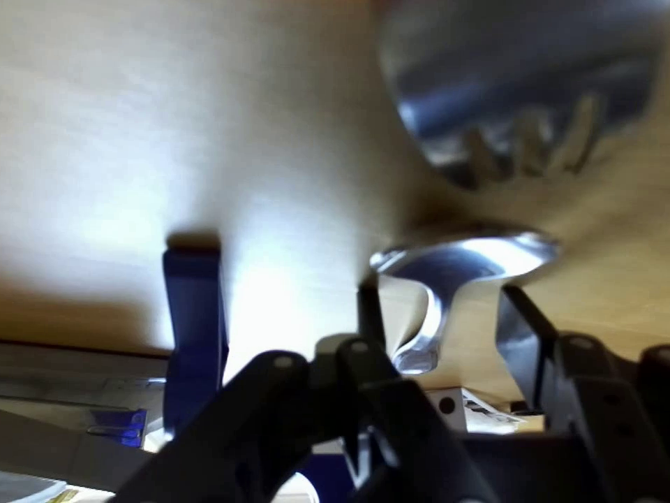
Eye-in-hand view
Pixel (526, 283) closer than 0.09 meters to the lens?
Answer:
no
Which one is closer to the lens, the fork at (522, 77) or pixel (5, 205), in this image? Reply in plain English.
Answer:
The fork at (522, 77), it seems.
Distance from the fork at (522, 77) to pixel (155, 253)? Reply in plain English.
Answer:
Roughly 0.106 meters.
